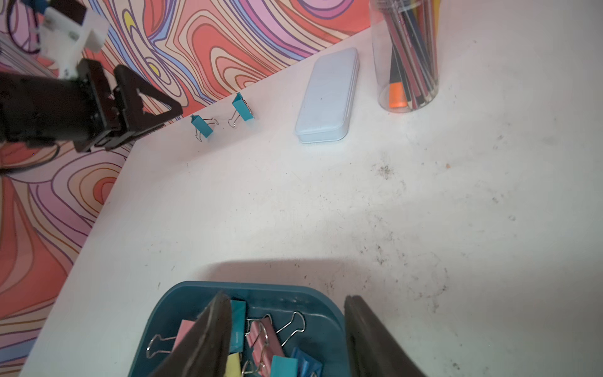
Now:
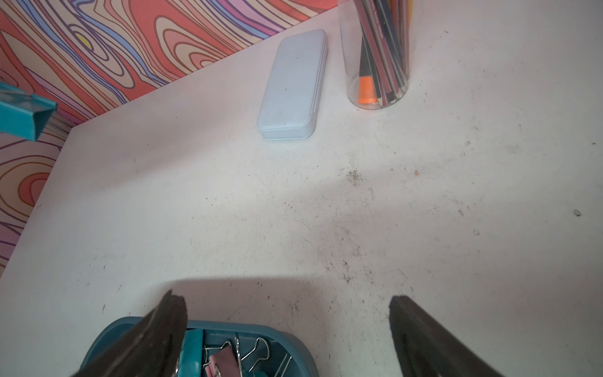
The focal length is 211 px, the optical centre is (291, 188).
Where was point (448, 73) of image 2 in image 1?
[477, 77]
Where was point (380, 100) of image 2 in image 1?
[410, 103]
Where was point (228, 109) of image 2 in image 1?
[268, 119]
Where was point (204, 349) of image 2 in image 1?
[247, 320]
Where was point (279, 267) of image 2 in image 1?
[315, 251]
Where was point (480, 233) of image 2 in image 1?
[515, 218]
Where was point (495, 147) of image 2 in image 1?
[529, 140]
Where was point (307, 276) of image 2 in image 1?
[342, 259]
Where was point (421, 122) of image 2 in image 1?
[450, 122]
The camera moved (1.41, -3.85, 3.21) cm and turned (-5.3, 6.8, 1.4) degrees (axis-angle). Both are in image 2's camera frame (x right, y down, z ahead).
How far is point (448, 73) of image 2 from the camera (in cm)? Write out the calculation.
Same point in image 1: (477, 77)
Lens distortion: small, but non-square pixels can throw off triangulation
Depth by eye: about 28.8 cm
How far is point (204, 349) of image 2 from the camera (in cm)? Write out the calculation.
Same point in image 1: (247, 320)
Lens distortion: small, but non-square pixels can throw off triangulation
Depth by eye: about 24.1 cm
